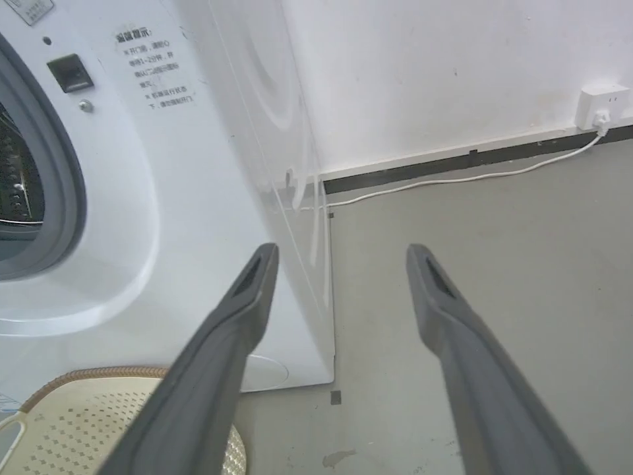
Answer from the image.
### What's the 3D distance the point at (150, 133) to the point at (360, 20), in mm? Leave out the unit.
570

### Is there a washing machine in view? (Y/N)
Y

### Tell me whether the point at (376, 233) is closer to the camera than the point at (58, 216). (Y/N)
N

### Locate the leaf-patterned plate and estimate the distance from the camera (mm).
not in the image

